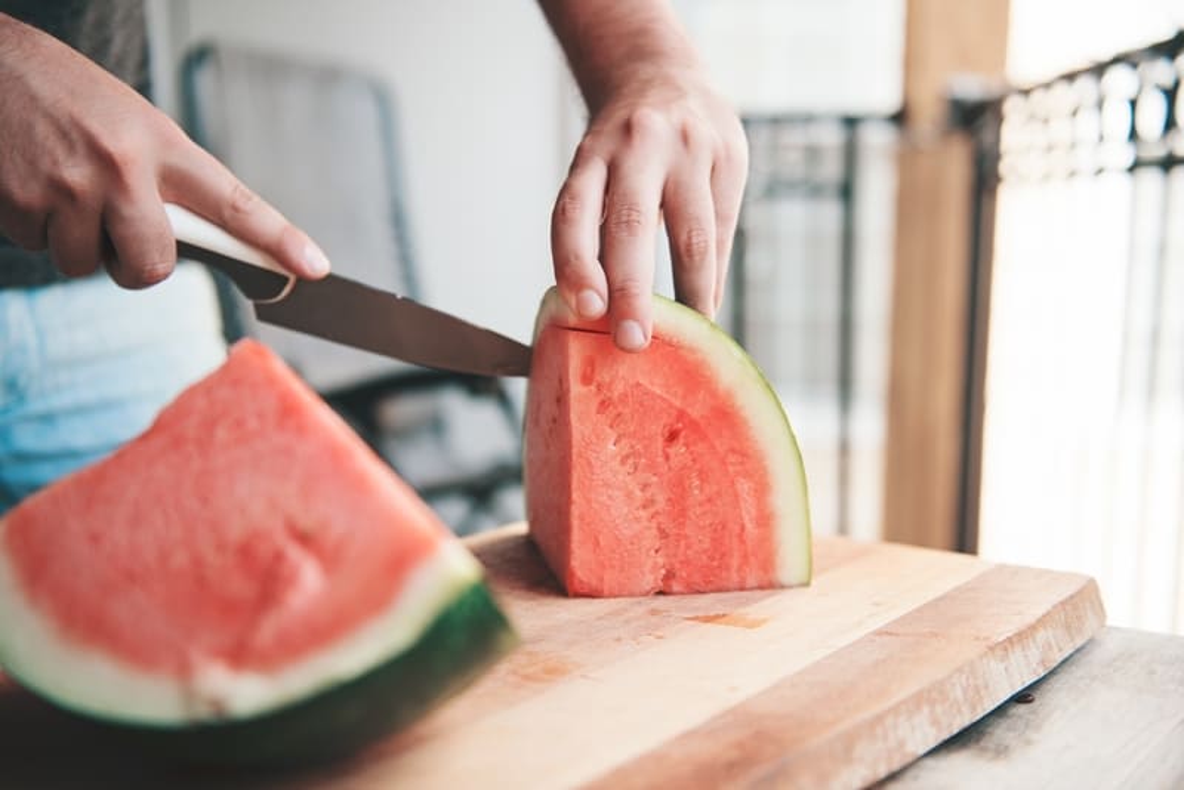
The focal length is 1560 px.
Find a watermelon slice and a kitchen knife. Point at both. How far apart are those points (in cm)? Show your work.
Watermelon slice: pixel (659, 460), depth ≈ 94.3 cm
Kitchen knife: pixel (348, 308), depth ≈ 94.8 cm
Gap across the image ≈ 21.0 cm
Depth gap = 94.8 − 94.3 = 0.5 cm
Total distance = √(gap across the image² + depth gap²) = √(21.0² + 0.5²) = 21.0 cm
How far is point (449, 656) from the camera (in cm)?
68.5
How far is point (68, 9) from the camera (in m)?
1.133
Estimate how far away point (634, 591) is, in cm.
93.2
